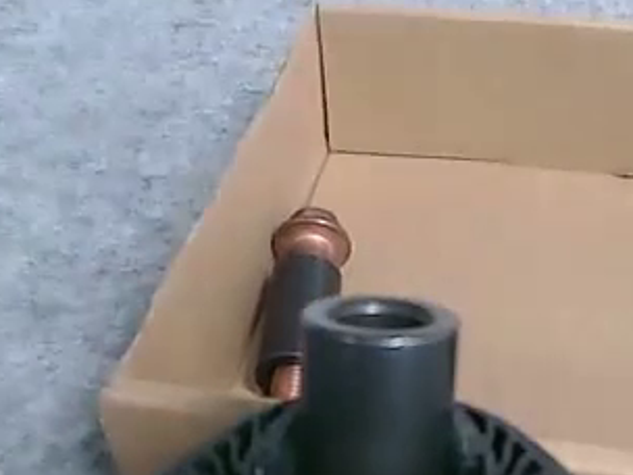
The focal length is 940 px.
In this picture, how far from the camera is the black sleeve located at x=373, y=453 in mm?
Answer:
About 112mm.
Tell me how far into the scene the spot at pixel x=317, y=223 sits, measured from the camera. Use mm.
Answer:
About 245mm.
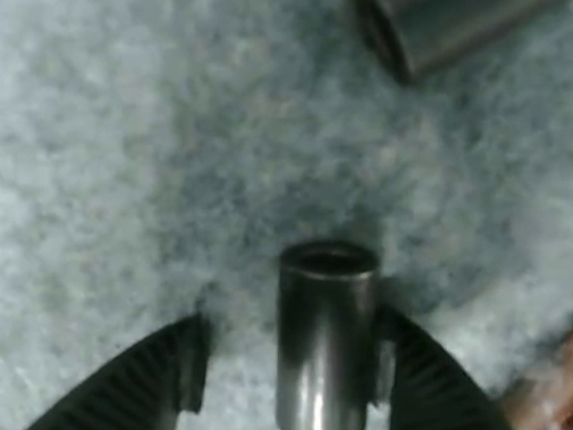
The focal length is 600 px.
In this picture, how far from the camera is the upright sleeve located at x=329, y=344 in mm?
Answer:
About 108mm.
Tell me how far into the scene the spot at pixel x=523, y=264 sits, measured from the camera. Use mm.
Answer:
About 115mm.
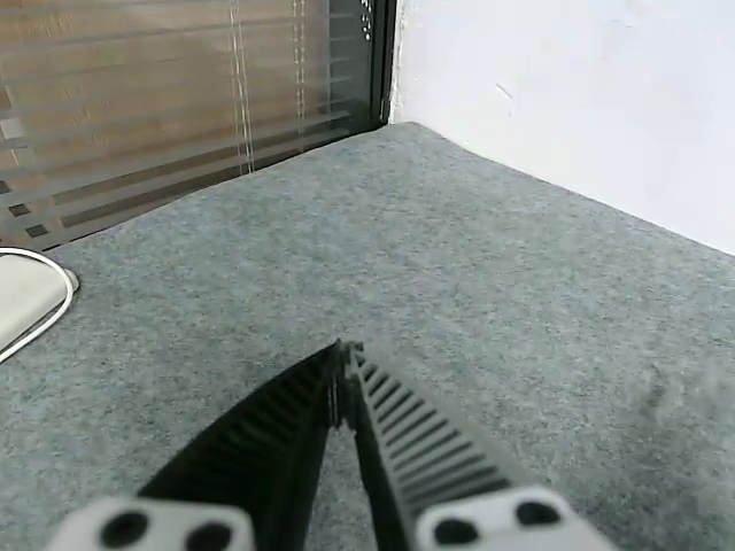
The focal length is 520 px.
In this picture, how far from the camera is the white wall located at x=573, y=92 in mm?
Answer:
About 467mm.
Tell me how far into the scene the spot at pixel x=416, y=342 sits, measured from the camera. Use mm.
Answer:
About 334mm.
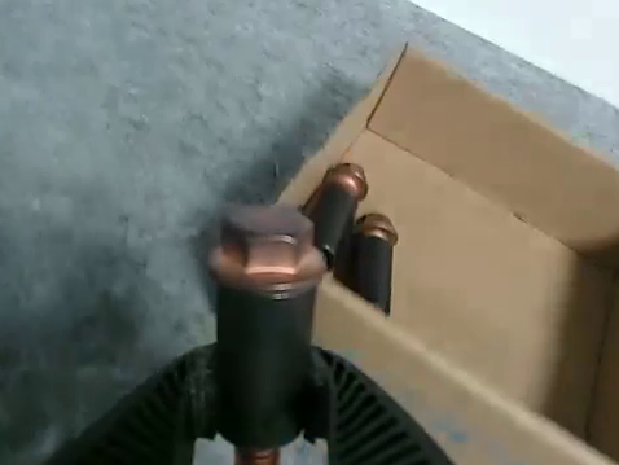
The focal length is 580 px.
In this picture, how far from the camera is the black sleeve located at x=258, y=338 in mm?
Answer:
About 110mm.
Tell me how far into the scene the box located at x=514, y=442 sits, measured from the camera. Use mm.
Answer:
About 177mm.
